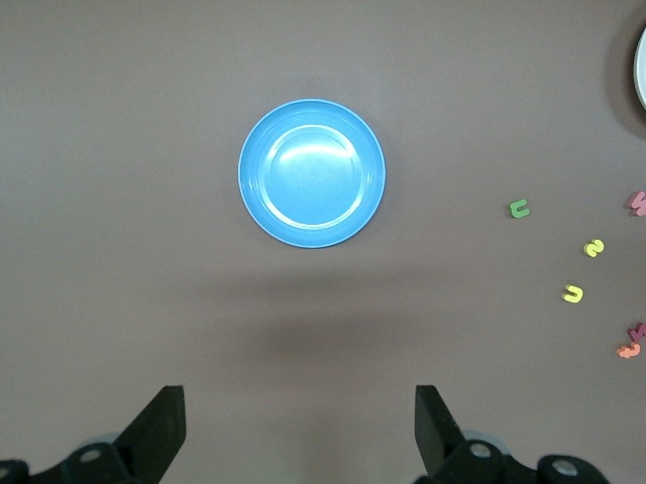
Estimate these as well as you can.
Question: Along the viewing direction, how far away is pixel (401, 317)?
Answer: It's roughly 22.8 inches from the lens.

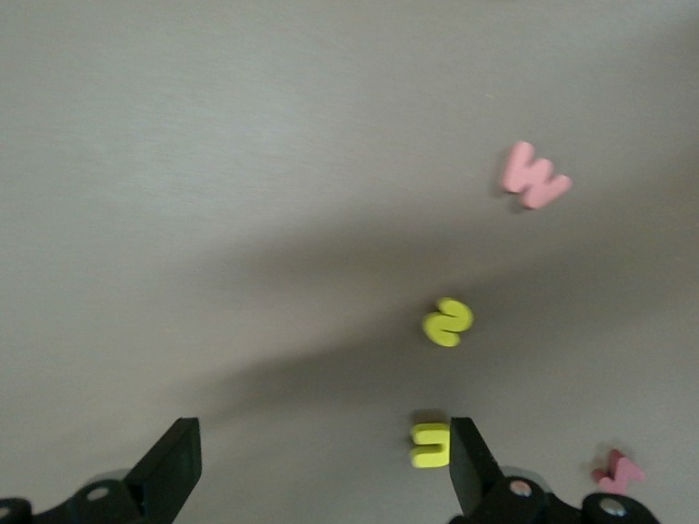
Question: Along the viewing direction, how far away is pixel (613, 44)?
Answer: It's roughly 8.5 inches from the lens.

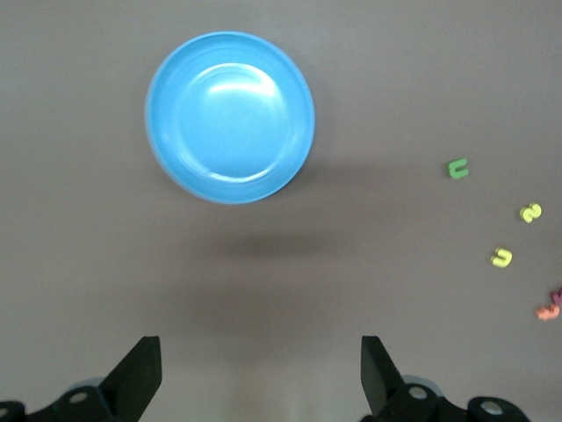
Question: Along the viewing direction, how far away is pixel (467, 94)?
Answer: It's roughly 16.5 inches from the lens.

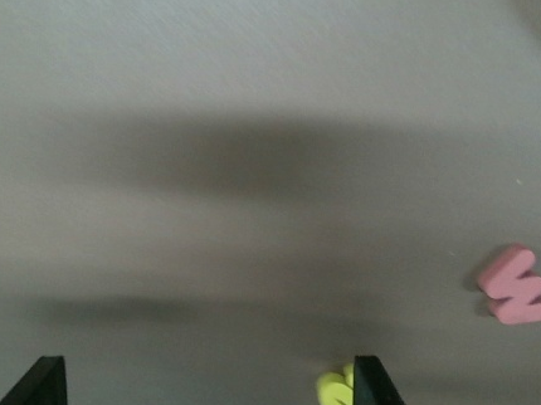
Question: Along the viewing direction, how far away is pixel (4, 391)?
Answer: It's roughly 8.6 inches from the lens.

